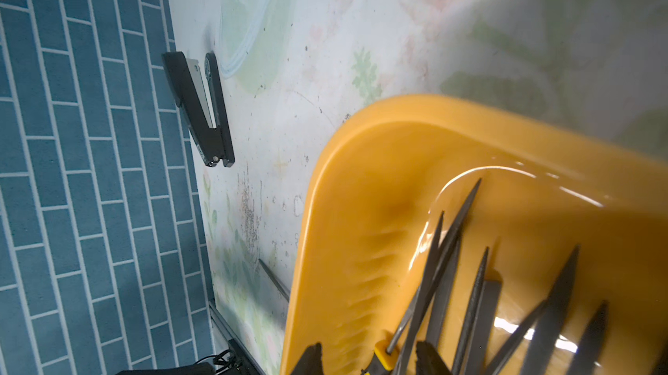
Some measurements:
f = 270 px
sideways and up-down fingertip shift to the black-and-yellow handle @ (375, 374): right 8 millimetres, down 77 millimetres
